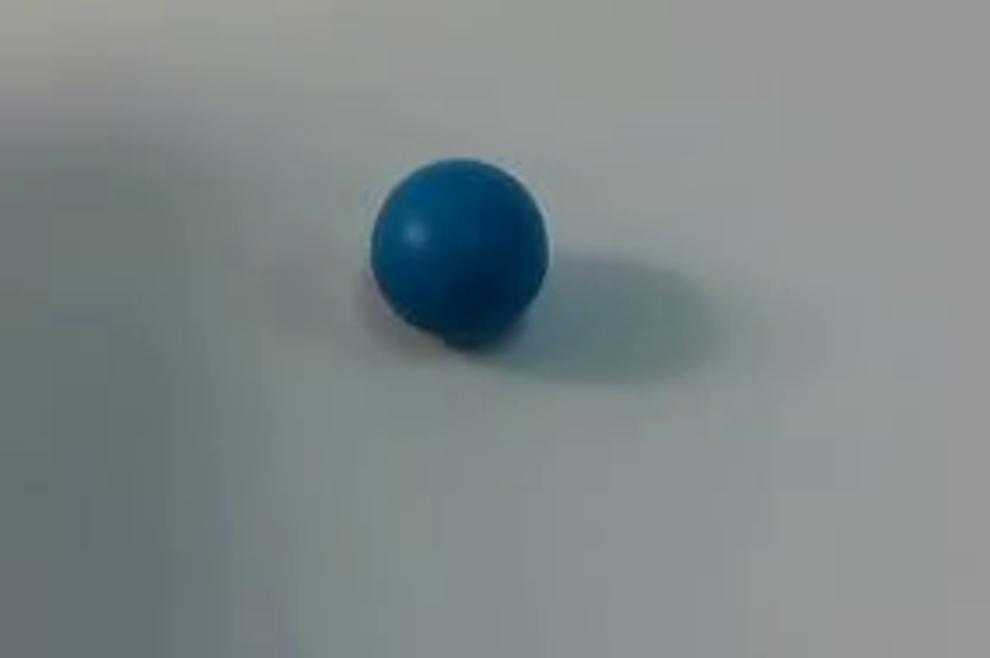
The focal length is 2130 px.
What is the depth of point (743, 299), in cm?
53.6
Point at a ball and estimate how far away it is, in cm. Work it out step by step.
Location: (460, 246)
Endpoints: (378, 209), (541, 291)
Apparent span = sqrt((541 - 378)**2 + (291 - 209)**2) = 182 px
Actual span ~ 4.3 cm
Distance from the camera = focal length * actual span / apparent span = 2130 * 4.3 / 182 = 50.3 cm
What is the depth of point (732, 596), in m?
0.475
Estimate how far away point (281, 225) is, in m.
0.555
